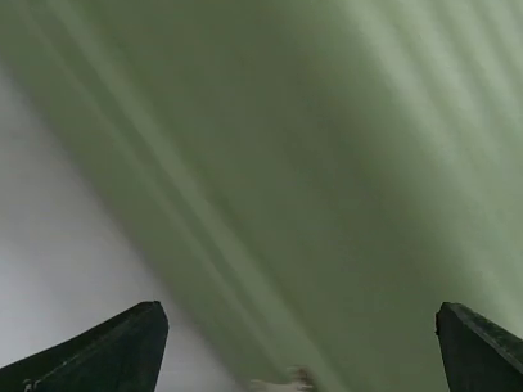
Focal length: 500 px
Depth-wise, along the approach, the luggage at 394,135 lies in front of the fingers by 2.8 inches.
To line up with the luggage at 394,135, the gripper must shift right.
